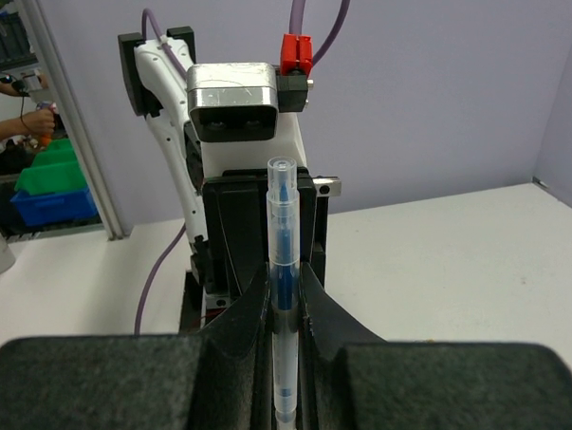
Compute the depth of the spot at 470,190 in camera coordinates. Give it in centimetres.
94.8 cm, roughly.
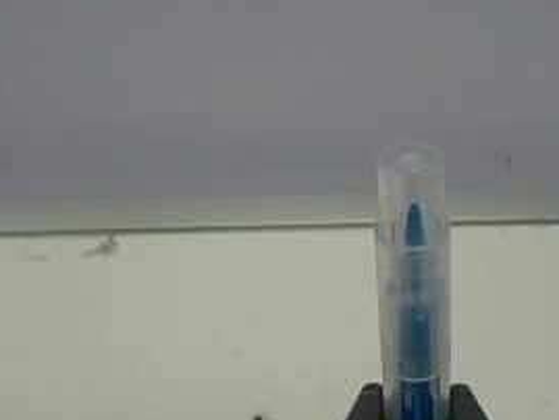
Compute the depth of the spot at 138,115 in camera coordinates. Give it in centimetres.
42.6 cm, roughly.
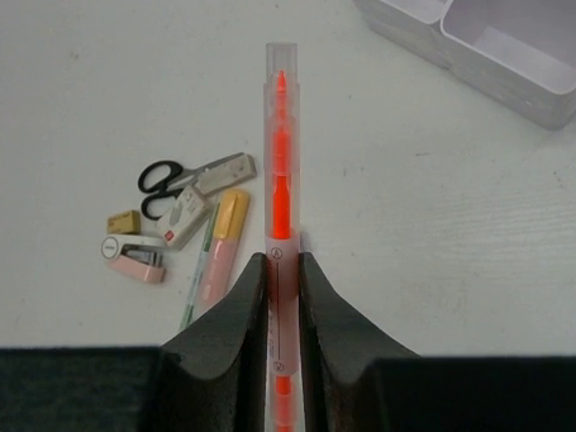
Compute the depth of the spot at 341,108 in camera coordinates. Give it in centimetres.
42.1 cm, roughly.
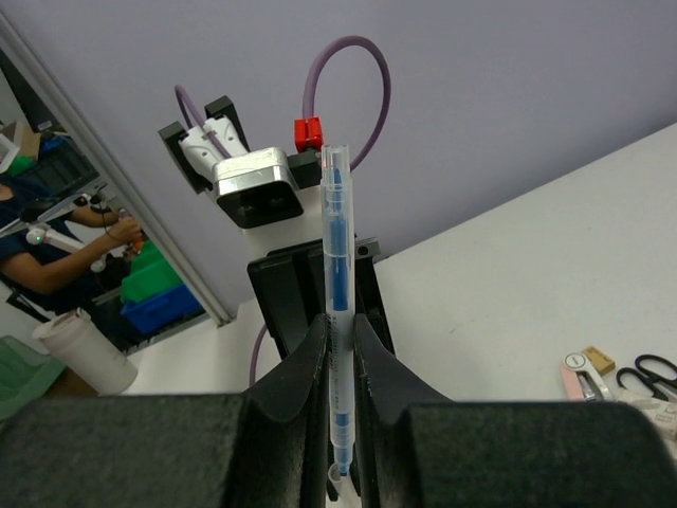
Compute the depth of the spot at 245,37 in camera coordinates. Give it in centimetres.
66.3 cm, roughly.
